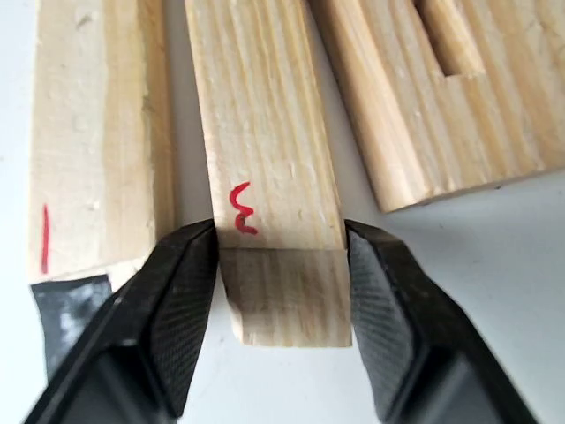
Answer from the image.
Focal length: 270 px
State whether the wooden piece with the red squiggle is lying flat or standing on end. It is lying flat, with its marked face towards the camera.
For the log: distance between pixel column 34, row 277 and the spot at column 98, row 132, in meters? About 0.05 meters.
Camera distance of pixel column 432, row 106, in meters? About 0.08 meters.
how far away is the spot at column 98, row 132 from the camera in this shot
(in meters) About 0.09 meters.
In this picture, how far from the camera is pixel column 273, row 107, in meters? About 0.09 meters.
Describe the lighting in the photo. The scene is brightly lit, with the pale surface looking almost white.
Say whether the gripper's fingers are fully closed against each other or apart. The fingers are apart, with the end of a wooden piece between them.
